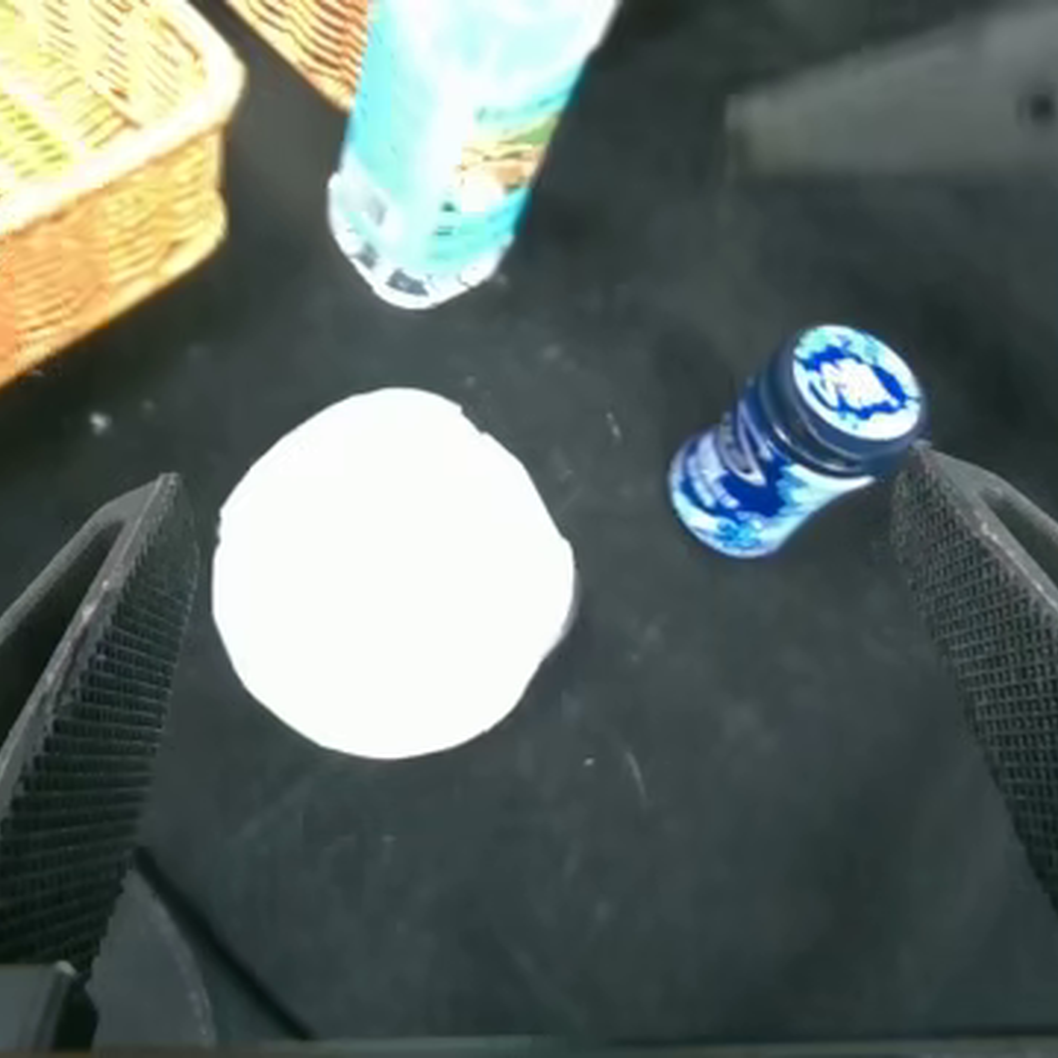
### What would a ruler say the small blue-capped bottle at <821, 427> is, lengthwise?
A. 3.4in
B. 2.4in
C. 4.8in
A

### In the real world, how wide is the small blue-capped bottle at <821, 427>?
A. 1.7in
B. 0.9in
A

### what is distance of the small blue-capped bottle at <821, 427> to the camera
A. 10.7in
B. 7.4in
C. 5.2in
A

